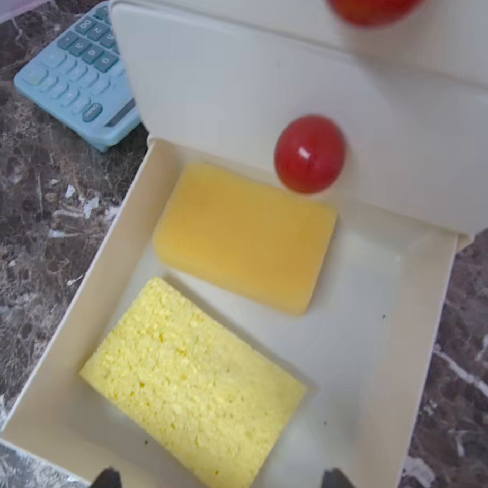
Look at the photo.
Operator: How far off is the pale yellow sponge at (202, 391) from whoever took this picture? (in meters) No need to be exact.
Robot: 0.22 m.
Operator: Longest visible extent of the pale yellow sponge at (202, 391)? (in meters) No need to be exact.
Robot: 0.12 m.
